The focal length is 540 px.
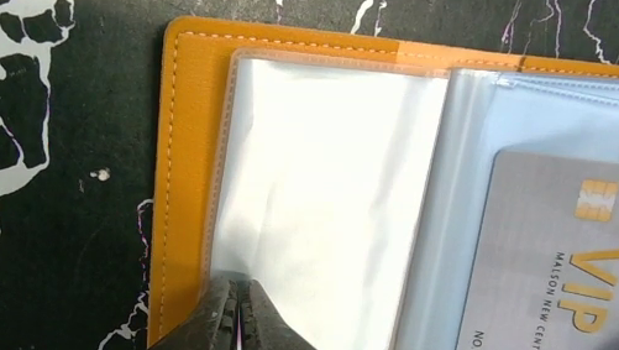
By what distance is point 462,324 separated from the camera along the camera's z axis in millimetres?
166

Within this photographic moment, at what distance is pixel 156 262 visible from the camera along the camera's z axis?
0.137 m

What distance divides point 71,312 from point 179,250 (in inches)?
1.35

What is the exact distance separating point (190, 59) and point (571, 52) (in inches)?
4.49

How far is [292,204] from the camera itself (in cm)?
14.5

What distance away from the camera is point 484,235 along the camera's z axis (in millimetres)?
162

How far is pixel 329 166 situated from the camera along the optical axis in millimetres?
146

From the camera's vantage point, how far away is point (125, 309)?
0.140m

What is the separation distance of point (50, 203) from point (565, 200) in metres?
0.138

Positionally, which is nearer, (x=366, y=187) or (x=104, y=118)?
(x=104, y=118)

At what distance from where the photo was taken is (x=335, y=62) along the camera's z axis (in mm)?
142

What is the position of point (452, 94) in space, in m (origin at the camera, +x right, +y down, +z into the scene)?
(0.039, -0.022, 0.156)

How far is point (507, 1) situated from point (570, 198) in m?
0.057

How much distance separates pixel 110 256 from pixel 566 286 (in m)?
0.127

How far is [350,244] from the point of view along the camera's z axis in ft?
0.507

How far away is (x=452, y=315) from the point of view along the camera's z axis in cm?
16.6

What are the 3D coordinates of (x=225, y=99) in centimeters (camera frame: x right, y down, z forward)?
(-2.1, -1.9, 13.3)

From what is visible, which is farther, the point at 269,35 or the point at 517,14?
the point at 517,14

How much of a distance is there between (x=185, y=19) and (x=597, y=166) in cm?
11.4

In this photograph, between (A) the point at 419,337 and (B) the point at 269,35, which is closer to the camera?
(B) the point at 269,35

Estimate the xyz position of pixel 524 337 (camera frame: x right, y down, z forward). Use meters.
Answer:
(0.063, 0.048, 0.162)
